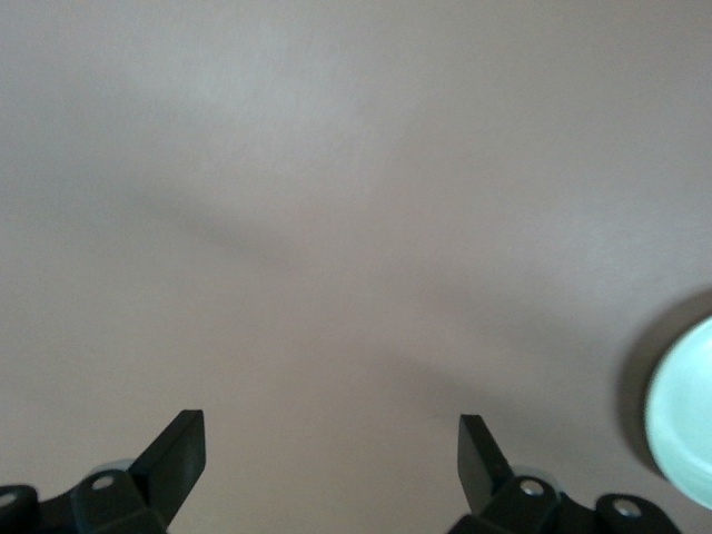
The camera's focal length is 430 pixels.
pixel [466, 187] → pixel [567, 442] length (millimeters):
255
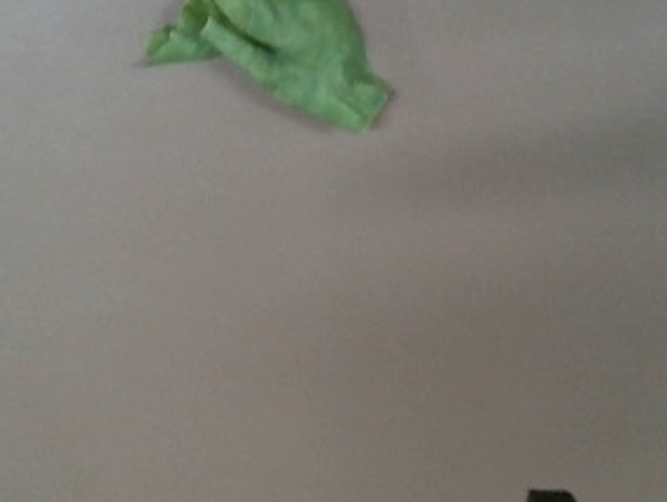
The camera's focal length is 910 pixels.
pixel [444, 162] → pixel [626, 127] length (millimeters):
108
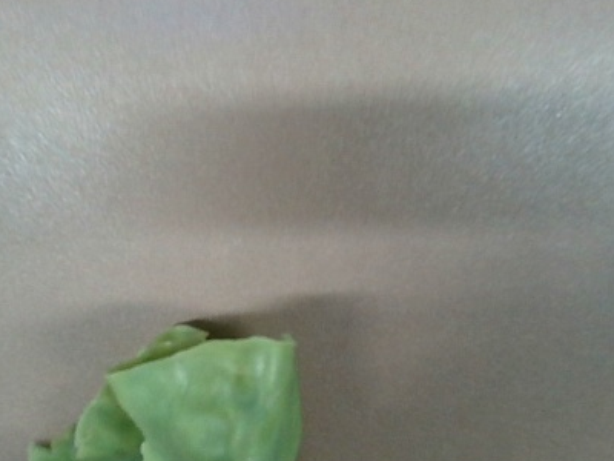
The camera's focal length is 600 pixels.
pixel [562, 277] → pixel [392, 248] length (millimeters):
47
